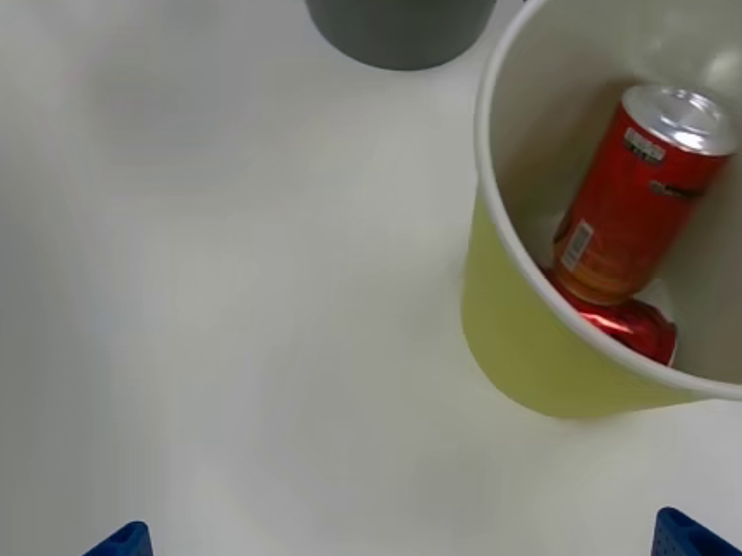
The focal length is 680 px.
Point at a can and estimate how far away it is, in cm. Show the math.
Location: (655, 159)
Opposite edges: (592, 301), (694, 92)
Size in pixels = √((694 - 592)² + (301 - 92)²) = 233 px
Actual size ≈ 12.9 cm
Distance from the camera = focal length × actual size / size in pixels = 680 × 12.9 / 233 = 37.6 cm
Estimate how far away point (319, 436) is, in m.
0.47
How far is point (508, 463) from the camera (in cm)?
47.8
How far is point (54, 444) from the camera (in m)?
0.45
